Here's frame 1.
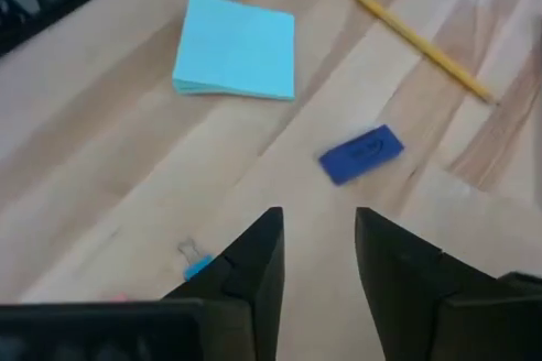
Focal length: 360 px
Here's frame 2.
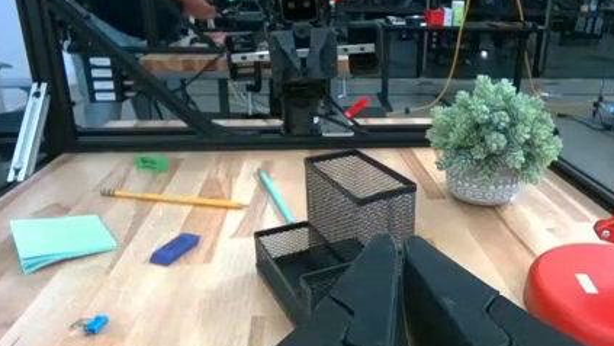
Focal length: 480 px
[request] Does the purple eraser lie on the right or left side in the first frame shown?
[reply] right
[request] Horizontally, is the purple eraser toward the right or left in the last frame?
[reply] left
